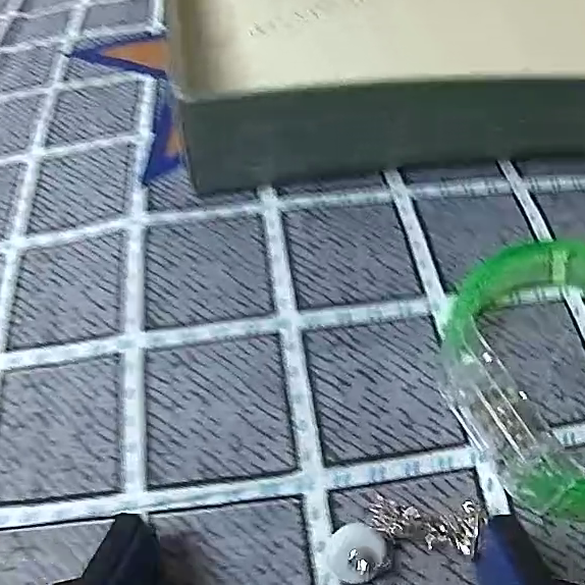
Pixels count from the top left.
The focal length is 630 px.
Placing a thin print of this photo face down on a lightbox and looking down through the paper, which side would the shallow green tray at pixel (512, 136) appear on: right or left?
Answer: left
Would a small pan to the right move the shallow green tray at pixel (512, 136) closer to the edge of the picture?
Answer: no
